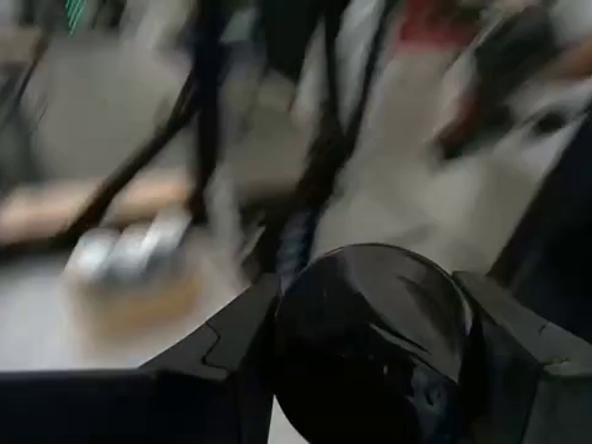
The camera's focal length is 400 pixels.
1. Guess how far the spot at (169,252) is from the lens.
Roughly 0.511 m.
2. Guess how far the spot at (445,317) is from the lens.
Roughly 0.079 m.
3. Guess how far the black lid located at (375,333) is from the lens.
Roughly 0.077 m.
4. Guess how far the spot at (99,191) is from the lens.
Roughly 0.607 m.
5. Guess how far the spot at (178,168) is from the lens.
Roughly 0.780 m.
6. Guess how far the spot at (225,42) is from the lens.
Roughly 0.504 m.
